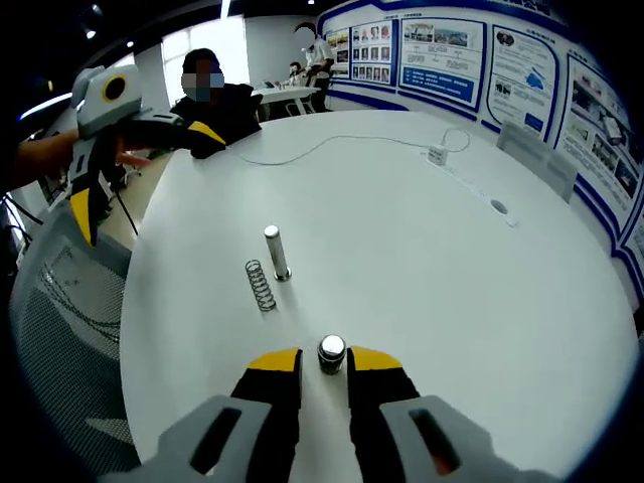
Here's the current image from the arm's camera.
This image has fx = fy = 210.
Estimate the depth separation of the surface at column 453, row 319 relative to the surface at column 308, row 375. Answer in a sentence.
With the surface at column 308, row 375 set to zero depth, the surface at column 453, row 319 sits at 0.025 metres.
What's the z-distance of the coil spring seen at column 261, row 286 from the camera? Answer in a sentence.
The distance between the lens and the coil spring seen at column 261, row 286 is 0.188 metres.
Camera-to-surface at column 236, row 272 range? Answer in a sentence.
The picture puts the surface at column 236, row 272 at a depth of 0.204 metres.
I'd like the distance from the camera to the surface at column 173, row 333. Answer in a sentence.
The camera sees the surface at column 173, row 333 at a depth of 0.153 metres.
Distance of the coil spring seen at column 261, row 286 relative to the surface at column 236, row 272? Reply in plain English.
Straight-line distance, the surface at column 236, row 272 to the coil spring seen at column 261, row 286: 0.037 metres.
